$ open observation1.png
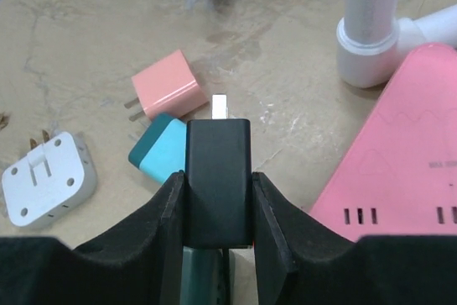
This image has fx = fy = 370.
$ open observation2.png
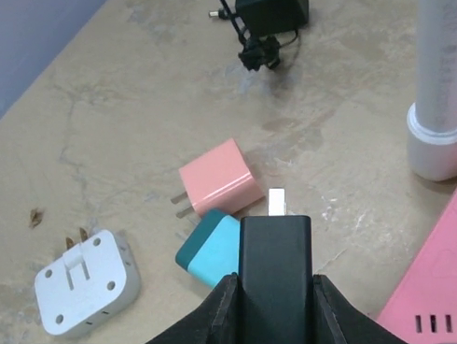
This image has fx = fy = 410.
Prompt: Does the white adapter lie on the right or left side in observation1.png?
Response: left

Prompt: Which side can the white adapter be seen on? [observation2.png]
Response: left

